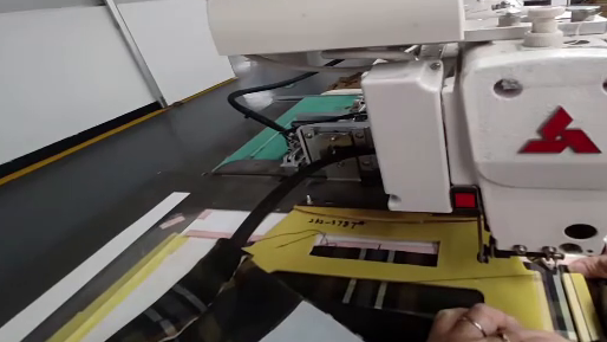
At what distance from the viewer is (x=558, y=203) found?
211 mm

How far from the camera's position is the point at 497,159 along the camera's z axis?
0.645 feet

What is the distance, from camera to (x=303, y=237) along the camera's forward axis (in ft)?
1.427

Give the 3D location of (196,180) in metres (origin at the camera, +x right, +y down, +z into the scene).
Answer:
(-0.149, 0.011, 0.611)

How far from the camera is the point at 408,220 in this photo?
409 millimetres

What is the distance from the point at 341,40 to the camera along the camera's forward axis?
195 millimetres

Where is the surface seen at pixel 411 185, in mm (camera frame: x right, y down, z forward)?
(70, 12, 245)

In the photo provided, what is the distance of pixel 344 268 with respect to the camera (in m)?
0.384

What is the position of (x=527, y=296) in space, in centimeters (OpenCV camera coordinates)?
(17.5, 12.7, 30.7)

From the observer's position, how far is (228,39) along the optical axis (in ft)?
0.731

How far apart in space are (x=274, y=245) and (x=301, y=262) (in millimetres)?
45

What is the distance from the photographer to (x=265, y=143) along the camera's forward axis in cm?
65.8

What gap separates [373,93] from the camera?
202 mm
